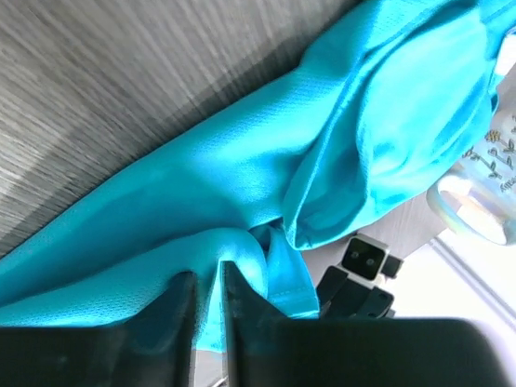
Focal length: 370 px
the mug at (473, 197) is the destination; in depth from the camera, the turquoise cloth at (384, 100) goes farther
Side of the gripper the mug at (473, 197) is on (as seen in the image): right
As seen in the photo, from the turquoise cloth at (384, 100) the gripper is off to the left.
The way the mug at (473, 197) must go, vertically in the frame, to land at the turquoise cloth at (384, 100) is up.
